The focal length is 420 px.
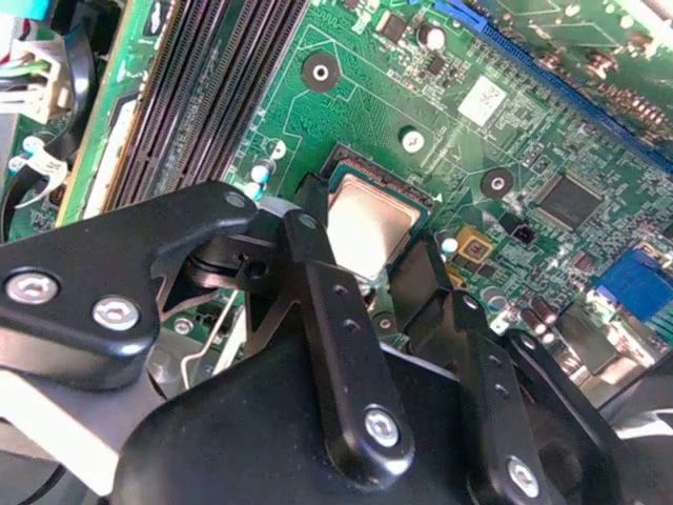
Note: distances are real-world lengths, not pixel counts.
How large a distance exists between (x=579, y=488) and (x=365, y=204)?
95mm

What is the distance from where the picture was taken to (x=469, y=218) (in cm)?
15.9

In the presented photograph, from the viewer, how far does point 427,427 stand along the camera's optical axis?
0.247ft

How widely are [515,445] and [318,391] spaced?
3.7cm

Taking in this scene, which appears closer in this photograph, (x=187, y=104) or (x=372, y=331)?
(x=372, y=331)

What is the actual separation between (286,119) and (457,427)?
0.349 feet

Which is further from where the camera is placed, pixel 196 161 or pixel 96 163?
pixel 196 161

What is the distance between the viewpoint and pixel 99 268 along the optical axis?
6.8cm

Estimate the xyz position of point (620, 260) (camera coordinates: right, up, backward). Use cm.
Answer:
(11.7, -0.4, -16.9)

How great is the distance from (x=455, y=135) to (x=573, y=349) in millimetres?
101

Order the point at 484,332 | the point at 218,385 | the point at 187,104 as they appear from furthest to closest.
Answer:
the point at 187,104, the point at 484,332, the point at 218,385

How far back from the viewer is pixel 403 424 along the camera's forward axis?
0.213 feet

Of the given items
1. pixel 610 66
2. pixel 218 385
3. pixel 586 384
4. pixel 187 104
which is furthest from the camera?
pixel 586 384

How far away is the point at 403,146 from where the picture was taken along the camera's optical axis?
0.467 feet

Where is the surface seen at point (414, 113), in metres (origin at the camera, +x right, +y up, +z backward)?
(0.027, 0.046, -0.140)

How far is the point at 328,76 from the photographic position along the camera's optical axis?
0.133 meters

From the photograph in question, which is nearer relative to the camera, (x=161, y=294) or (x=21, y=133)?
(x=161, y=294)

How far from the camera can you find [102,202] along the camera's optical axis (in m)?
0.137

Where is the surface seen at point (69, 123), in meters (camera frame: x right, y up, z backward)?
(-0.068, 0.032, -0.105)

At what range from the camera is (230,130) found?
0.447 ft

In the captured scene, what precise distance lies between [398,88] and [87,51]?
0.088 metres

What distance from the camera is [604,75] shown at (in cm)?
8.9

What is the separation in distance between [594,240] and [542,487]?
127 millimetres
